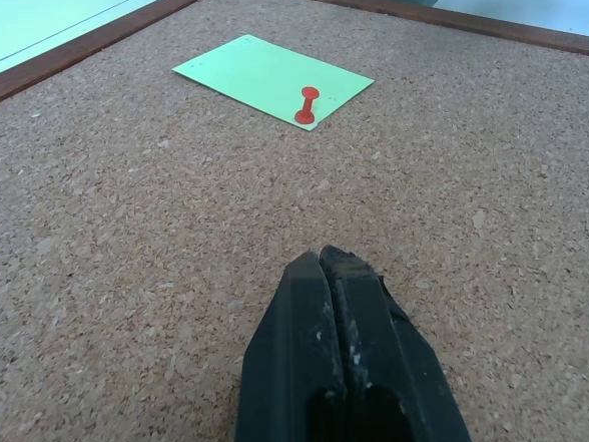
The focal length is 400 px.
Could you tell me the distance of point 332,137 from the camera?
147mm

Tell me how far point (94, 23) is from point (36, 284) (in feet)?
0.678

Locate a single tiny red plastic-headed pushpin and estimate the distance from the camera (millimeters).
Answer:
(309,105), 161 millimeters

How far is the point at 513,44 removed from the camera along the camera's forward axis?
206 mm

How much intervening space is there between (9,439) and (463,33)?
249 millimetres

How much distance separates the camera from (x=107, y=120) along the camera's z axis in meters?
0.153

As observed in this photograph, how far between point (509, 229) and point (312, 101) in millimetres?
89

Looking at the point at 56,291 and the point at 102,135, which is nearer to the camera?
the point at 56,291

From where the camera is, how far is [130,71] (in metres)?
0.180

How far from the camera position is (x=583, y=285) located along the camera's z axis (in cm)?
10.5

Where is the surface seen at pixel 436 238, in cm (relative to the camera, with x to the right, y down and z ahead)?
(4.1, 0.5, 11.5)

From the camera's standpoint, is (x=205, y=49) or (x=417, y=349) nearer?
(x=417, y=349)

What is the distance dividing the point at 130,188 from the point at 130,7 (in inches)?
7.74

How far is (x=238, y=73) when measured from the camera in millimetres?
179

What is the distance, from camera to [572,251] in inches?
4.44

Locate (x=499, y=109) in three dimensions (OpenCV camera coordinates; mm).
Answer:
(84, -46, 163)

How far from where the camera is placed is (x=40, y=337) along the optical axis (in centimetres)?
9.2

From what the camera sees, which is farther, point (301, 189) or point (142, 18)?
point (142, 18)
